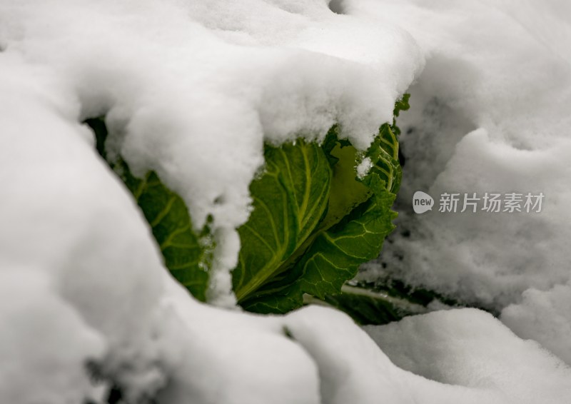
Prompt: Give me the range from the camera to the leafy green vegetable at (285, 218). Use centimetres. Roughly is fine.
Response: 65 centimetres.

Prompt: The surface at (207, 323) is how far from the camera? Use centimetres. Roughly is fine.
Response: 52 centimetres.

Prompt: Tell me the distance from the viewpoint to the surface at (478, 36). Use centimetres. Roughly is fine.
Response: 85 centimetres.

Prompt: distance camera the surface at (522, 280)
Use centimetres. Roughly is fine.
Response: 80 centimetres.

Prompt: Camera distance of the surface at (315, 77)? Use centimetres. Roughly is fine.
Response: 62 centimetres.

